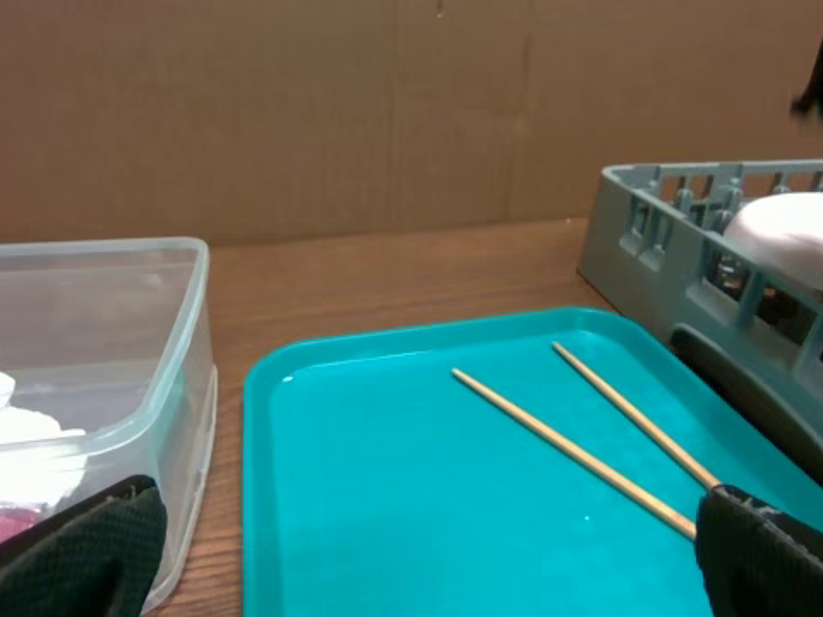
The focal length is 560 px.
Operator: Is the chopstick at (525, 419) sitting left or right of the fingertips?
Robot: I'd say right.
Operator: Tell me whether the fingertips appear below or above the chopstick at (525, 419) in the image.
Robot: In the image, the fingertips are below the chopstick at (525, 419).
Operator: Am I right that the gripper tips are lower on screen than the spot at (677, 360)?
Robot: Yes.
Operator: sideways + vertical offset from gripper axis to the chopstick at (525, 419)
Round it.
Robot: Move the gripper 6 centimeters right and 15 centimeters down.
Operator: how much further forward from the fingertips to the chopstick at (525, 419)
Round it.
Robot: Close to 23 centimeters.
